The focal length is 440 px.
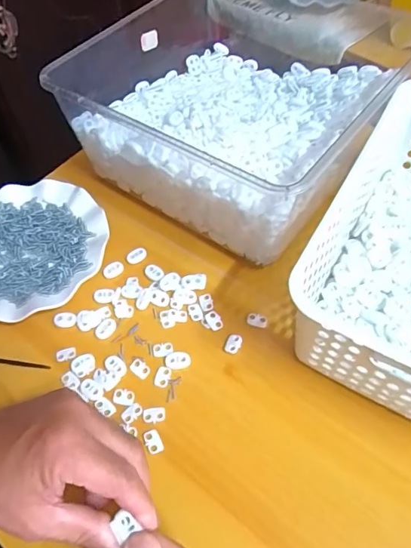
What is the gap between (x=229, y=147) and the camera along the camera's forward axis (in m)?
0.442

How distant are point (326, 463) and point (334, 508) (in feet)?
0.102

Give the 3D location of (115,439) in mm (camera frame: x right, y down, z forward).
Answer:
(-56, 103, 271)

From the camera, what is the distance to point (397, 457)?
13.99 inches

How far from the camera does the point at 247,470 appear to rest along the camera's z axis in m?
0.353

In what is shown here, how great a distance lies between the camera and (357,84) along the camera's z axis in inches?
19.73

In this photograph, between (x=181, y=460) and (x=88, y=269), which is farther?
(x=88, y=269)

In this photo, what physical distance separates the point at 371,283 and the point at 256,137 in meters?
0.183

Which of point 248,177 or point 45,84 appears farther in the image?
point 45,84

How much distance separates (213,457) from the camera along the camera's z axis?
358 millimetres

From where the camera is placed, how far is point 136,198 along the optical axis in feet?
1.658

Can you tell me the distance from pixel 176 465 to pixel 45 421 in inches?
5.57

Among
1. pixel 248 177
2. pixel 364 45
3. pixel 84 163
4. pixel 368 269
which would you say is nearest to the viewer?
pixel 248 177

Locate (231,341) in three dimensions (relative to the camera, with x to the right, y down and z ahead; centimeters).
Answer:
(2.3, 6.2, 40.7)

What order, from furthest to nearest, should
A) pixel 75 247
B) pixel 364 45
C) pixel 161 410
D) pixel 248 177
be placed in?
pixel 364 45 → pixel 75 247 → pixel 161 410 → pixel 248 177

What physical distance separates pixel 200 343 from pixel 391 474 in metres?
0.181

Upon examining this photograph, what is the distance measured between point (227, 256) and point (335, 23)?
0.510 m

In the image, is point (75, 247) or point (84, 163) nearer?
point (75, 247)

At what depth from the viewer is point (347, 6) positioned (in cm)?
74.1

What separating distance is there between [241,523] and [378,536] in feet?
0.313

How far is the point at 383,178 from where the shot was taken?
0.506 m

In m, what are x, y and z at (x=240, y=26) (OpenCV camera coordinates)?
(0.062, -0.439, 0.774)

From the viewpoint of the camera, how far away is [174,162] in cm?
41.4
